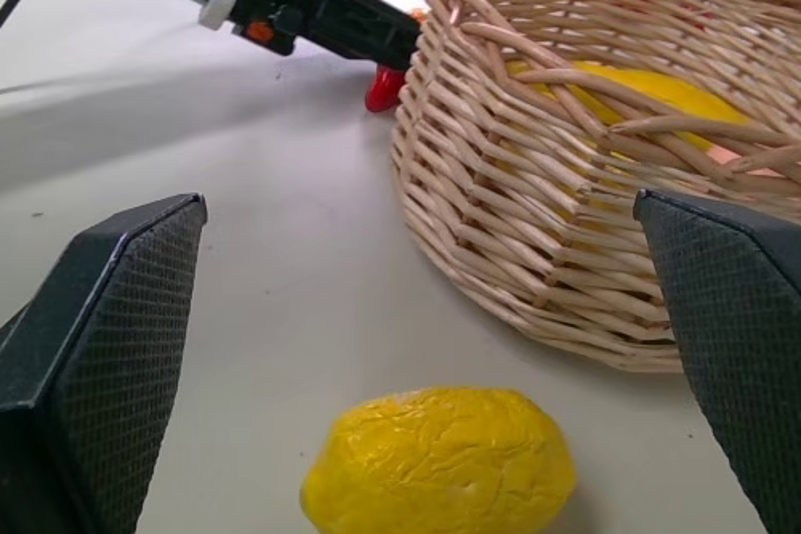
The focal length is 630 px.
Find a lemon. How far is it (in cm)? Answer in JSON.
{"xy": [439, 494], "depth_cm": 15.6}
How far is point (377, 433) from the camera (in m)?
0.164
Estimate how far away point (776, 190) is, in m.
0.164
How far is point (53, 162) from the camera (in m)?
0.293
